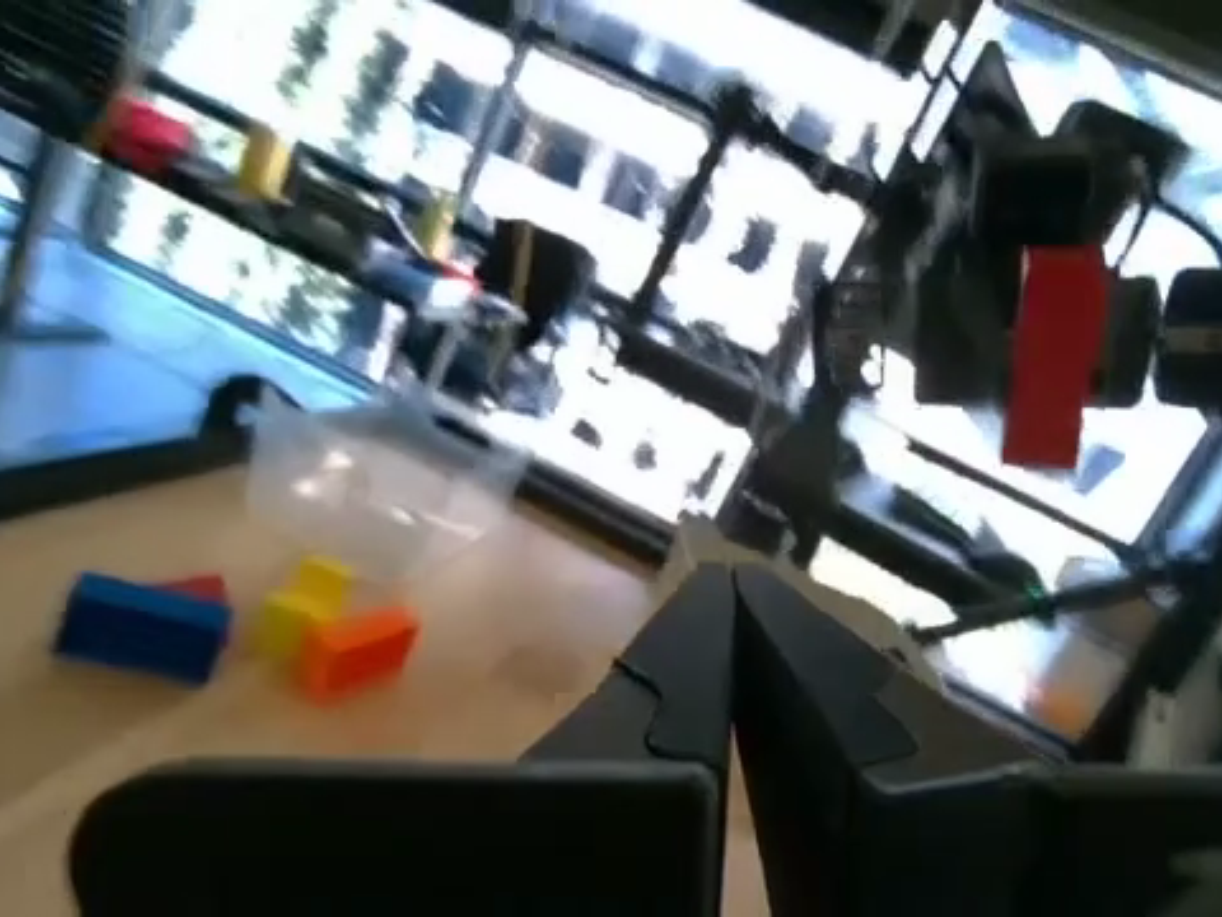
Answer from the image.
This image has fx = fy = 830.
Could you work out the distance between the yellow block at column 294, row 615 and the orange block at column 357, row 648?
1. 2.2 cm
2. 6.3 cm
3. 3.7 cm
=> 3
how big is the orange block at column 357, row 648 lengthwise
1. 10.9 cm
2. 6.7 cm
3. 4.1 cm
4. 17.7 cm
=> 2
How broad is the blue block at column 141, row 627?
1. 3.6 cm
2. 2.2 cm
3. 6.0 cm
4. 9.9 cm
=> 1
